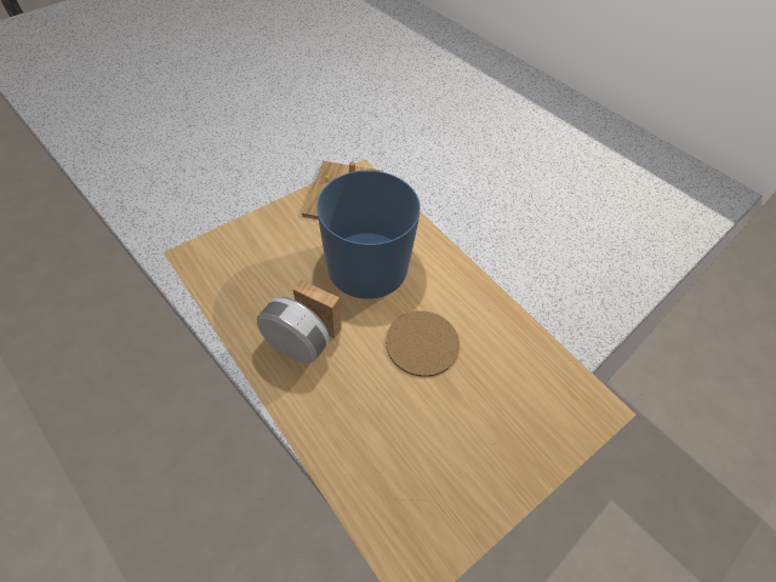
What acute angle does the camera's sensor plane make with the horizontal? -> 36 degrees
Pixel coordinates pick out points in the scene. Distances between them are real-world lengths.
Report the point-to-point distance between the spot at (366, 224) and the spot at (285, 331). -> 23.0 centimeters
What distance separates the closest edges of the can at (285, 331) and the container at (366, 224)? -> 8.0 centimeters
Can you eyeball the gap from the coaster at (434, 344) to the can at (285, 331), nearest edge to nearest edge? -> 7.6 centimeters
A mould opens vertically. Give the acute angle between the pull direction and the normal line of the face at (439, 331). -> 0 degrees
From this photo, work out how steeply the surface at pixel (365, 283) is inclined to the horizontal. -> 86 degrees
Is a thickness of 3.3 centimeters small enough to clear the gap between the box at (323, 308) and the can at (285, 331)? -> No
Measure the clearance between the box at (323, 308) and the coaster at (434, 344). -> 5.9 centimeters
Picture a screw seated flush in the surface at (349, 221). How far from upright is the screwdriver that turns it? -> 87 degrees
